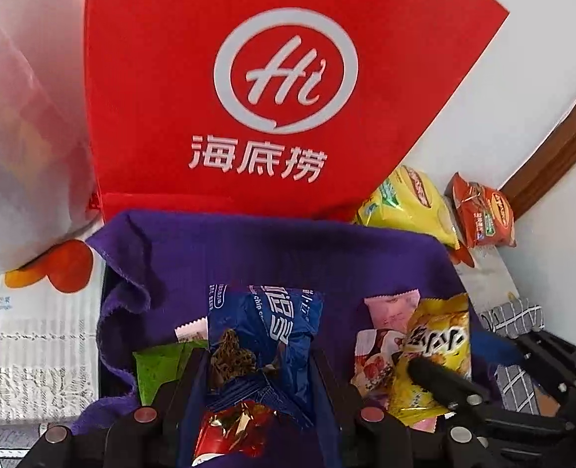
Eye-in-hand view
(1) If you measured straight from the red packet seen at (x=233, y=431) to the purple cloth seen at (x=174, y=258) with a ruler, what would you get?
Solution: ~14.2 centimeters
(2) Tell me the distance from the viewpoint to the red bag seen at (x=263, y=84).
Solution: ~16.0 centimeters
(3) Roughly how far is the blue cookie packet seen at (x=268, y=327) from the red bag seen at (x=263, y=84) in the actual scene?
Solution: ~13.1 centimeters
